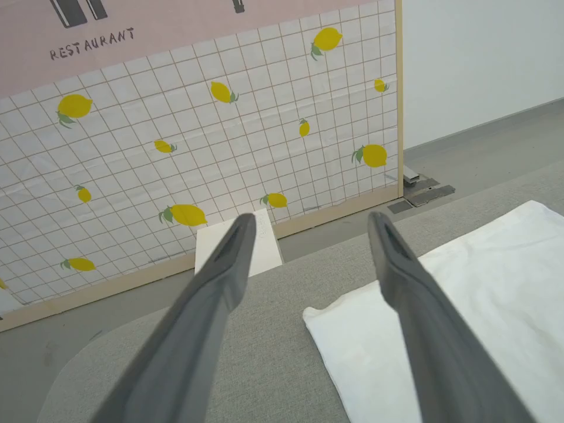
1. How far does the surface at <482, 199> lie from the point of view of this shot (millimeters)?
402 millimeters
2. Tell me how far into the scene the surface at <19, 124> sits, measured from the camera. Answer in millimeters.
632 millimeters
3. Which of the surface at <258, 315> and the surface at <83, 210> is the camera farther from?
The surface at <83, 210>
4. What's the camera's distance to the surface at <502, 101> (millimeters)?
1032 millimeters
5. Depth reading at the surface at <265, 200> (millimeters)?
880 millimeters
